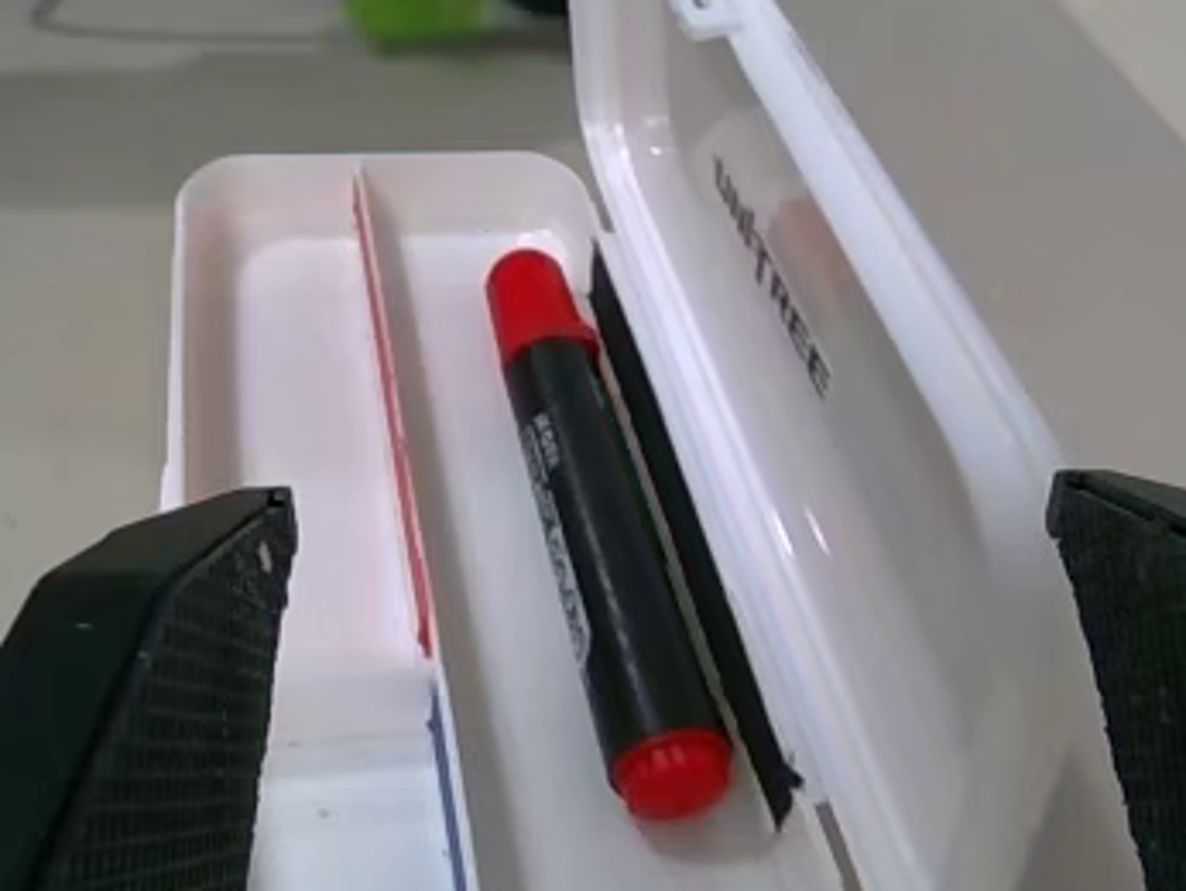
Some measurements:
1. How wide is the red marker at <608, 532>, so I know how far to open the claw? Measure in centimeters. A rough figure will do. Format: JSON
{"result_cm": 2}
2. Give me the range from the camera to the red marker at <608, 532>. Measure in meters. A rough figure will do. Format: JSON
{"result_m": 0.22}
